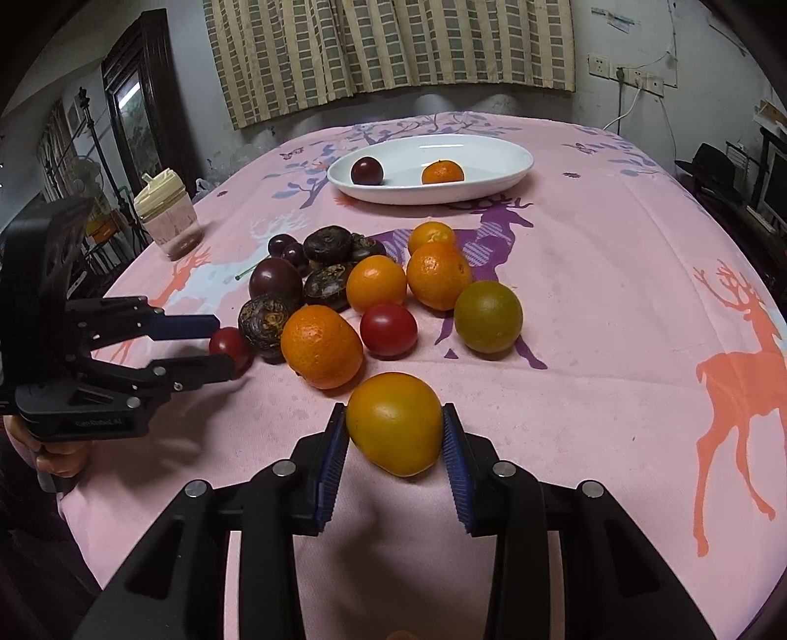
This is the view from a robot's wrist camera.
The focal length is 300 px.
Operator: Which direction, right or left in the image, do you nudge the jar to move it nearer the orange at (320, 345)?
Robot: right
Operator: Which way does the jar slide in the picture if it's pulled away from the orange at (320, 345), left or right?
Robot: left
Operator: In a camera coordinate system whose z axis points into the scene, would the jar sit at a lower z than the orange at (320, 345)?
Robot: no
Operator: Advising a photographer using on-camera flash on two matching objects: which risks being overexposed, the orange at (320, 345) or the jar?
Robot: the orange
